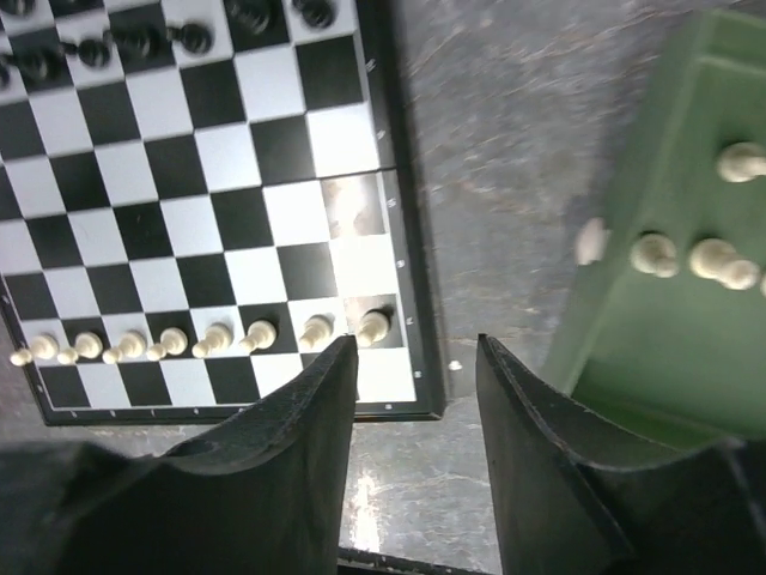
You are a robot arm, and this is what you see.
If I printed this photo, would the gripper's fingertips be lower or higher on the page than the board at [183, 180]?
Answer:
Lower
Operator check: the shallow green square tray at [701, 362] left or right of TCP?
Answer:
right
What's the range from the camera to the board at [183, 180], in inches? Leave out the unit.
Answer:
10.9
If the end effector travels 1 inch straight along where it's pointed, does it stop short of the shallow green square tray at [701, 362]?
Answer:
Yep
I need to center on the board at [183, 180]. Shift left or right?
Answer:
left
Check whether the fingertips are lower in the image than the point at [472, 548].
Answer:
Nope
